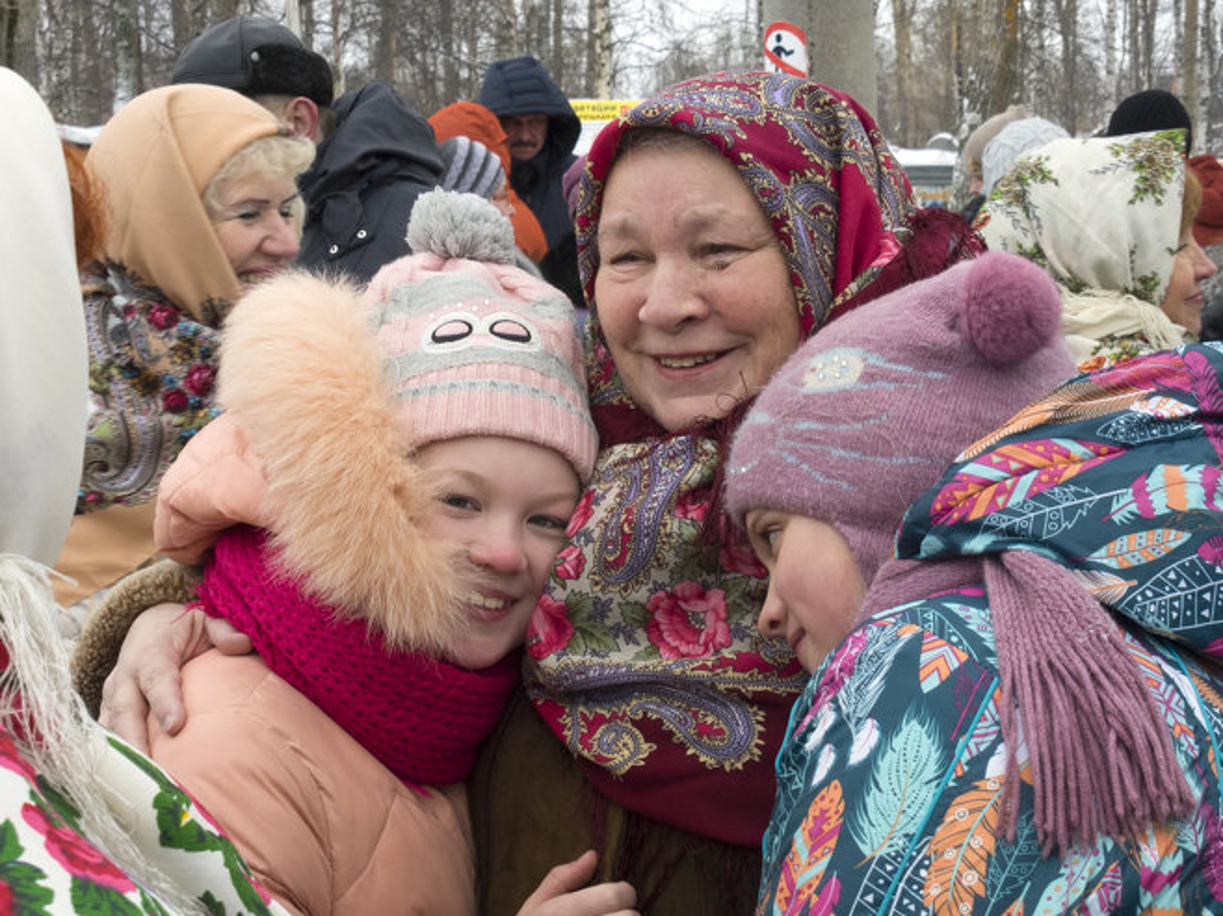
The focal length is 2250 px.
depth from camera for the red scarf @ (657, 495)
162.7 centimetres, roughly.

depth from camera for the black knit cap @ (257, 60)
362.6 centimetres, roughly.

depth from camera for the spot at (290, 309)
167.6 centimetres, roughly.

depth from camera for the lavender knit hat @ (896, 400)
146.7 centimetres, roughly.

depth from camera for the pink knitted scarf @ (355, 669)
163.1 centimetres, roughly.

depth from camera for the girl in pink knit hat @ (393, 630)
160.8 centimetres, roughly.

